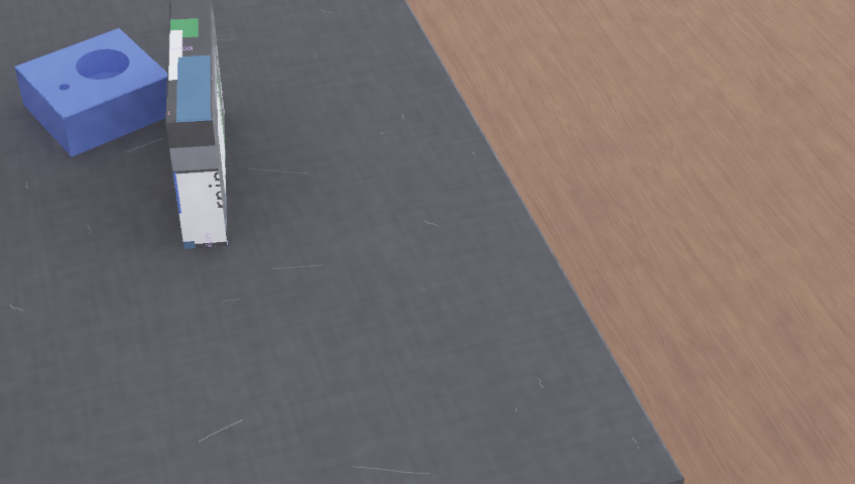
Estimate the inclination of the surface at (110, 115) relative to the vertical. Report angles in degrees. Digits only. 0
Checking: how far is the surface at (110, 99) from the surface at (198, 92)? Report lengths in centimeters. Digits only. 10.0
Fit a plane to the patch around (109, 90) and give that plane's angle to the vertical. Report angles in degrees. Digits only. 90
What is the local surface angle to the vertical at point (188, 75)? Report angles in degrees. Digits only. 90
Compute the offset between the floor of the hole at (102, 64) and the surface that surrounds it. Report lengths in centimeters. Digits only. 1.5
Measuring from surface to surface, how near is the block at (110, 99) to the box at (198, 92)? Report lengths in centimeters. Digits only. 0.5
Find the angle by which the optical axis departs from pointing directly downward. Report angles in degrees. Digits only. 47
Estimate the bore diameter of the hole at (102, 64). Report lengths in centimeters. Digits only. 2.8
